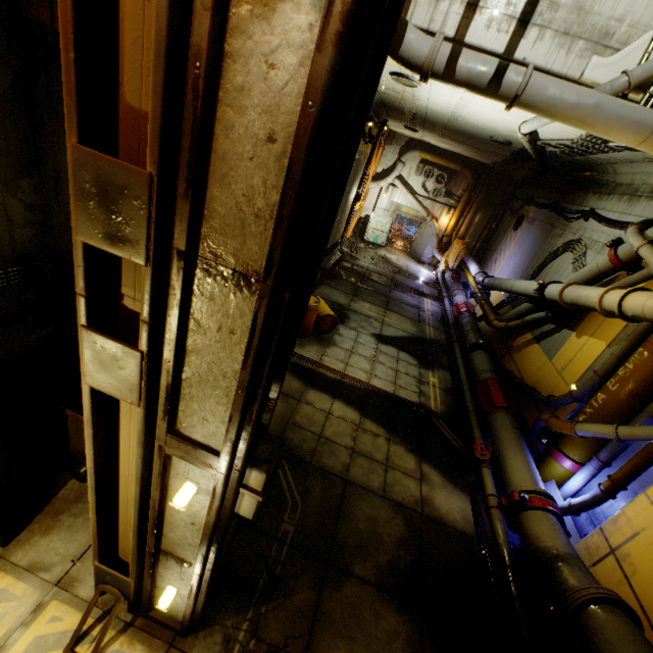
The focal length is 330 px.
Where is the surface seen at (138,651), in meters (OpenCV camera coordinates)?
(-2.03, 3.51, 3.53)

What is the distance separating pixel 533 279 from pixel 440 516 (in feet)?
31.7

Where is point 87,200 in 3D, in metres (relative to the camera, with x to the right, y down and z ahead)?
(-1.20, -0.63, 1.64)

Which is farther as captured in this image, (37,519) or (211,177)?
(37,519)

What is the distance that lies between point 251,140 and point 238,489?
2334 mm

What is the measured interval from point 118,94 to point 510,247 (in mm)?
17375

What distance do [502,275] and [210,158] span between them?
16325 mm

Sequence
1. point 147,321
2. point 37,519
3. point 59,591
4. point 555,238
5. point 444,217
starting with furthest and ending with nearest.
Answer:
point 444,217 → point 555,238 → point 37,519 → point 59,591 → point 147,321

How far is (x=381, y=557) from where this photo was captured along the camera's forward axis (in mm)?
5156

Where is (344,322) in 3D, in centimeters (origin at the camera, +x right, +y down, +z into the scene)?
(64, -13, 1173)

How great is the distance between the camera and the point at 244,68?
1.32 metres

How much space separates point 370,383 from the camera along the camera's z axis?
9.09 metres

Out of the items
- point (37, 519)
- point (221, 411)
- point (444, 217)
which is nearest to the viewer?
point (221, 411)

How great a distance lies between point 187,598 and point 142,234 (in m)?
3.63

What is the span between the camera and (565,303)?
25.3 feet

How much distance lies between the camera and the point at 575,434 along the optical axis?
6.49 meters

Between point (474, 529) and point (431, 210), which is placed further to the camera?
point (431, 210)

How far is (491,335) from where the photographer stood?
542 inches

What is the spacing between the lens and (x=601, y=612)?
4.18m

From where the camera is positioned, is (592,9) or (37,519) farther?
(592,9)

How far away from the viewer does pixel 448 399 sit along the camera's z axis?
31.4ft

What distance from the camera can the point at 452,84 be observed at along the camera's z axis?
17.5 feet

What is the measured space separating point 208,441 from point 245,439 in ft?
0.97
